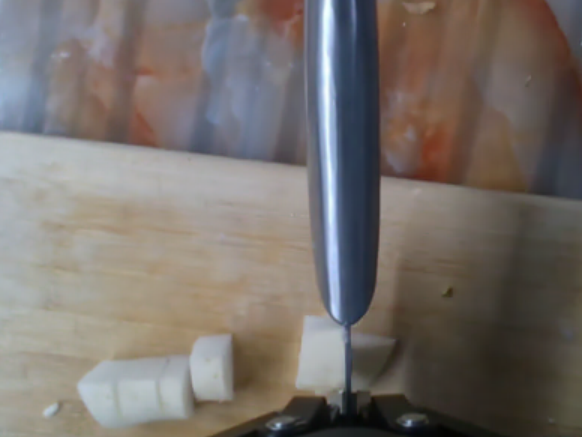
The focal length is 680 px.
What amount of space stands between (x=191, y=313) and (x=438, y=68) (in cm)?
15.6

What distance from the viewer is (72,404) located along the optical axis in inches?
12.74

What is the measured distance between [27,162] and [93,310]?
0.072m

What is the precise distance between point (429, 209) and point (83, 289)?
15.9cm

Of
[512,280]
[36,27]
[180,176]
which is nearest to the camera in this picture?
[512,280]

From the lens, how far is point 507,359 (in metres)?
0.288

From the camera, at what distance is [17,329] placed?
325 millimetres

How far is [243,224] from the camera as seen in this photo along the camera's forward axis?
30.3 centimetres

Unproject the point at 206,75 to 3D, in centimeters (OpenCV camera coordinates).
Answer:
(-3.9, -6.5, 31.7)

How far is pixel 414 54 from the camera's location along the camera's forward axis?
11.82 inches

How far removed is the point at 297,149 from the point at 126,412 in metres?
0.134

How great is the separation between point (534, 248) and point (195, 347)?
151 mm

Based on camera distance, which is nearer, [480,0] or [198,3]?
[480,0]

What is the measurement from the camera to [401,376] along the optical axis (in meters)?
0.296

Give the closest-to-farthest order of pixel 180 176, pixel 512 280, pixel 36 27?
pixel 512 280, pixel 180 176, pixel 36 27

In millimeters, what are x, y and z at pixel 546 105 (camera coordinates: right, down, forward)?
(114, -50, 293)

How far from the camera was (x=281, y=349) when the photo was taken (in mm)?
304

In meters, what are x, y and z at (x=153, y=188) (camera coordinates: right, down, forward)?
(-0.060, -0.013, 0.308)

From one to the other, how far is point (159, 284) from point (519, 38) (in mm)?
194

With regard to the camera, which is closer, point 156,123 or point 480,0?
point 480,0

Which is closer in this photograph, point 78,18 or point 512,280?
point 512,280

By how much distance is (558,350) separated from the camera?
28.4 cm

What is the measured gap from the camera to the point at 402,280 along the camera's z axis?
0.292 metres
